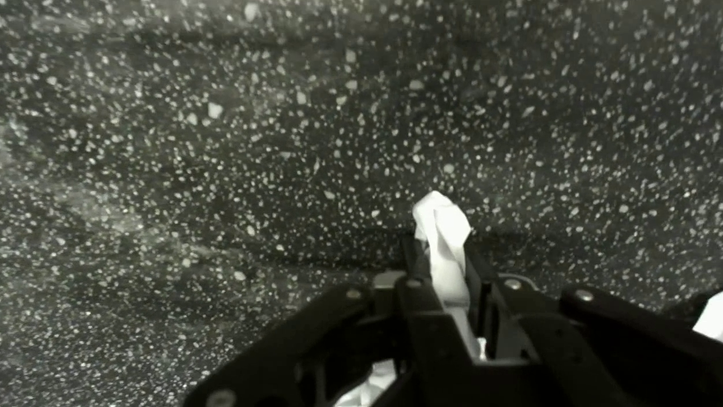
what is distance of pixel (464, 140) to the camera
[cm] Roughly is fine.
15
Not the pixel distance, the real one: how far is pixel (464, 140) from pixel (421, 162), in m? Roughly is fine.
0.02
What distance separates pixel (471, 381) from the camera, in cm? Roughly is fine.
8
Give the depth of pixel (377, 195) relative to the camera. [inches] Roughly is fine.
7
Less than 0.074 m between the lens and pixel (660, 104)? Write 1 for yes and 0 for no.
0
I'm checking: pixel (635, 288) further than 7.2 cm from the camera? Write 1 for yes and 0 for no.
1
